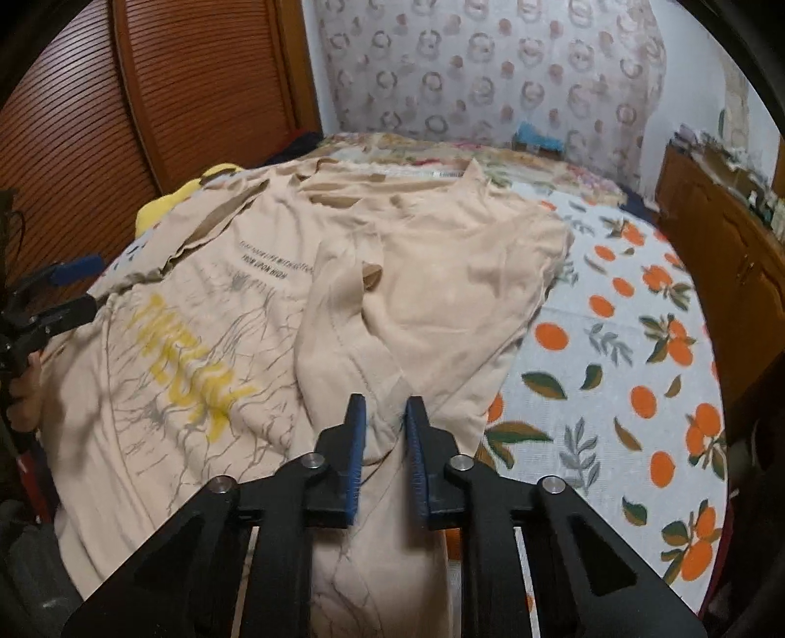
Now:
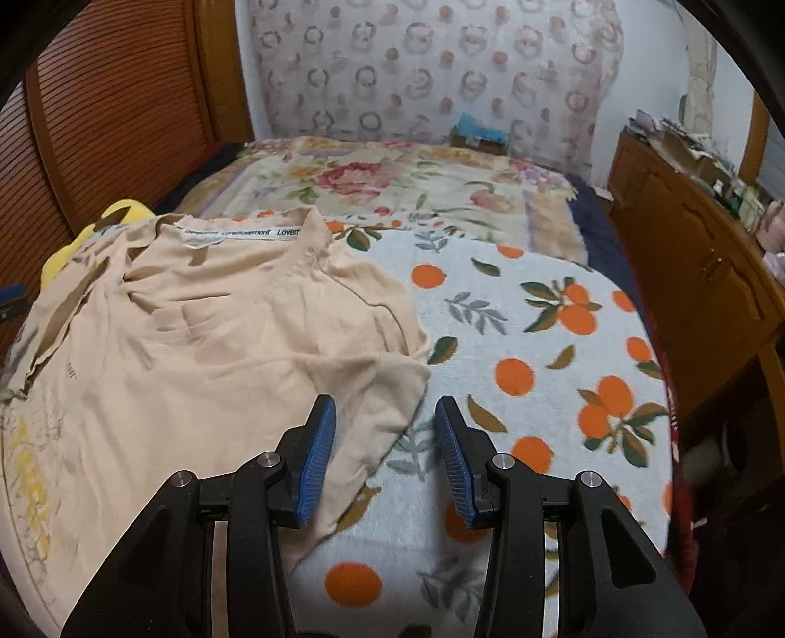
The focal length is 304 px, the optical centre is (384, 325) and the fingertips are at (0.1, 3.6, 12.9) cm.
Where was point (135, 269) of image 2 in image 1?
[310, 184]
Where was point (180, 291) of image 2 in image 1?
[375, 194]
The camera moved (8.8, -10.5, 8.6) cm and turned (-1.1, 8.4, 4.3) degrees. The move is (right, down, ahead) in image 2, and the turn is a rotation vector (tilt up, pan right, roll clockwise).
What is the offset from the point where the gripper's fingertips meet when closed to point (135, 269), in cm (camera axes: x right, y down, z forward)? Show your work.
Same point in image 1: (310, 184)
Lens distortion: too large to triangulate
Depth ≈ 20.6 cm
Right of the camera ≈ -22.9 cm
Down from the camera ≈ -5.2 cm
From the fingertips = (right, down, depth) - fingertips = (-22.9, -5.2, 20.6) - (0.1, 3.6, 12.9) = (-23.0, -8.8, 7.7) cm
Between the fingers? no
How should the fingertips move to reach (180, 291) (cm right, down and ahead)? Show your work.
Same point in image 1: (375, 194)
Lens distortion: too large to triangulate
Depth ≈ 18.2 cm
Right of the camera ≈ -14.6 cm
Down from the camera ≈ -2.5 cm
From the fingertips = (right, down, depth) - fingertips = (-14.6, -2.5, 18.2) - (0.1, 3.6, 12.9) = (-14.7, -6.1, 5.3) cm
Between the fingers? no
